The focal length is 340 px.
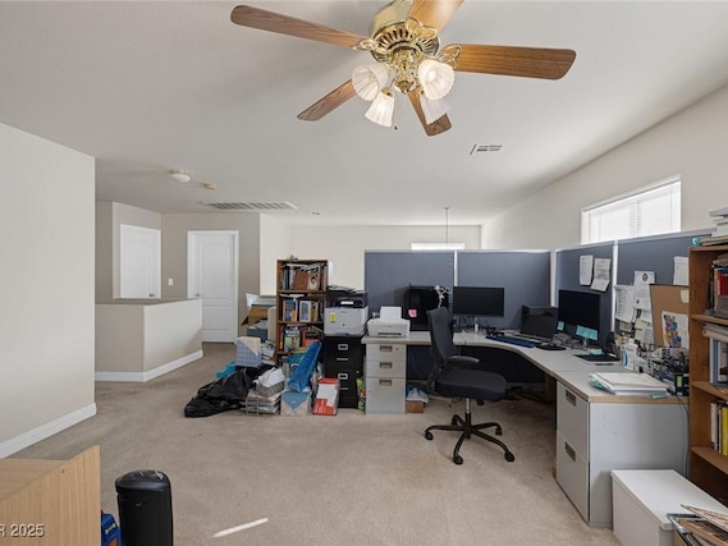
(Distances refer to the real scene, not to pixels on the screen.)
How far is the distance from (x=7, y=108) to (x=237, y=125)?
1419mm

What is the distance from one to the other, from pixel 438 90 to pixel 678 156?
6.58 ft

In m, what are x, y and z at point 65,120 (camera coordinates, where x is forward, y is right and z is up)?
(2.54, -2.12, 1.09)

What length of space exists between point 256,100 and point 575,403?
8.82 feet

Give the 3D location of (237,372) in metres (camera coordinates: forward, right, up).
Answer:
(3.61, -1.31, -1.04)

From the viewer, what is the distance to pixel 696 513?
1.33m

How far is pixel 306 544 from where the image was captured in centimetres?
172

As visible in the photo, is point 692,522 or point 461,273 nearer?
point 692,522

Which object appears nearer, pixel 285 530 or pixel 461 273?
pixel 285 530

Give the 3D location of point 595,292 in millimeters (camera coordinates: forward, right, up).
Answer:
(2771, 1978, -164)

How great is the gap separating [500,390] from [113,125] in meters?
3.45

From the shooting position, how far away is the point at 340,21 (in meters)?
1.52

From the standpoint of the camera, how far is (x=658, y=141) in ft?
7.74

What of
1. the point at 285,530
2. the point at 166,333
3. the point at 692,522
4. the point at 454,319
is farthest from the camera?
the point at 166,333

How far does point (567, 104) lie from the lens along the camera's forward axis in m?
2.11

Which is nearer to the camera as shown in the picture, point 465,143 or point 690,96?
point 690,96

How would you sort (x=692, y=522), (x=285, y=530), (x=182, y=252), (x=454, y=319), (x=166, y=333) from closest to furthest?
(x=692, y=522), (x=285, y=530), (x=454, y=319), (x=166, y=333), (x=182, y=252)

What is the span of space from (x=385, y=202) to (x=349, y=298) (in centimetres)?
226

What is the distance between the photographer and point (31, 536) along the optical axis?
36.0 inches

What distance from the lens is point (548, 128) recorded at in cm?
248

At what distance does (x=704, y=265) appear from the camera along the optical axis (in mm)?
1626

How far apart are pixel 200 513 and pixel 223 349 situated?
13.7 ft

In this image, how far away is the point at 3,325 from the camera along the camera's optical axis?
2613 millimetres
